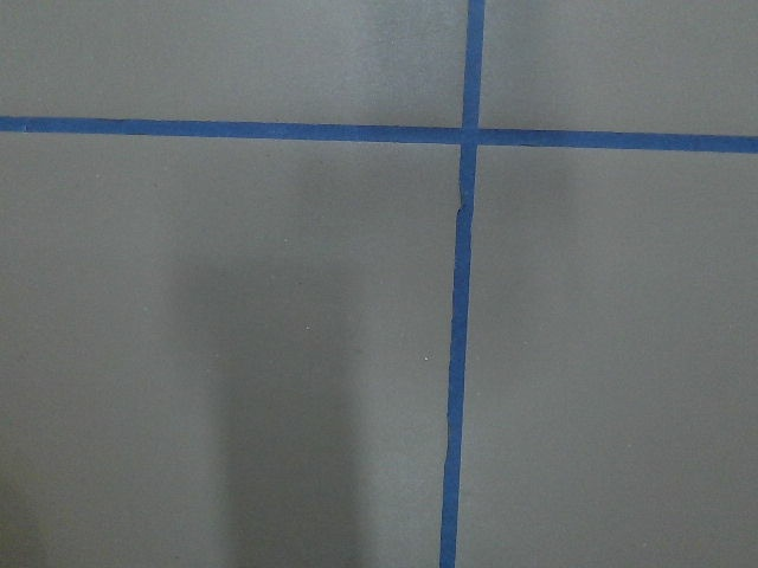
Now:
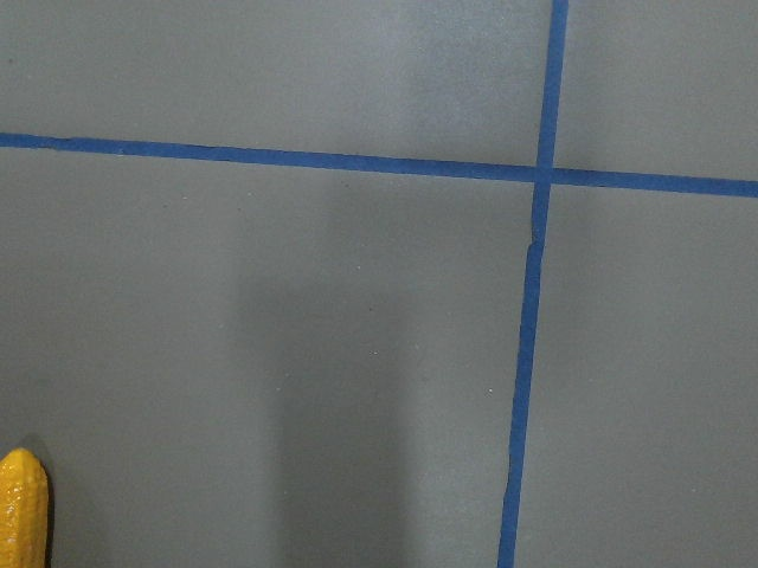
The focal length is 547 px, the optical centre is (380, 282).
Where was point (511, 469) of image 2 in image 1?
[450, 436]
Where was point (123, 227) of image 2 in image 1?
[33, 210]
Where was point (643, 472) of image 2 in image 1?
[580, 430]
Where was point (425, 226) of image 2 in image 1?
[352, 194]
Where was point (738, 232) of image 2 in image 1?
[664, 186]
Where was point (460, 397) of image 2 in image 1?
[396, 367]
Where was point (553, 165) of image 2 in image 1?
[479, 125]
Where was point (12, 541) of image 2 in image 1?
out of view
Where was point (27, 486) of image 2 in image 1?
out of view
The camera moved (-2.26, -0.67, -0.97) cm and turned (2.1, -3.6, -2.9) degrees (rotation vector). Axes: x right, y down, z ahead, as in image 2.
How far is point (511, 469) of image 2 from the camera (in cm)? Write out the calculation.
Same point in image 1: (450, 436)
Lens distortion: small
With the camera's turn undone = (450, 436) rotated by (-2.1, 3.6, 2.9) degrees = (478, 464)
Parallax in x = 478 − 511 = -33 px
Pixels from centre = 478 − 380 = 98 px
Depth = (focal length × move right − pixels from centre × move ahead) ÷ parallax = (547 × (-2.26) − 98 × (-0.97)) ÷ (-33) = (-1236.22 − (-95.06)) ÷ (-33) = -1141.16 ÷ (-33) = 34.6 cm
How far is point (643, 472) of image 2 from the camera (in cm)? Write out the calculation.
Same point in image 1: (580, 430)
Lens distortion: small
With the camera's turn undone = (580, 430) rotated by (-2.1, 3.6, 2.9) degrees = (614, 467)
Parallax in x = 614 − 643 = -29 px
Pixels from centre = 614 − 380 = 234 px
Depth = (focal length × move right − pixels from centre × move ahead) ÷ parallax = (547 × (-2.26) − 234 × (-0.97)) ÷ (-29) = (-1236.22 − (-226.98)) ÷ (-29) = -1009.24 ÷ (-29) = 34.8 cm
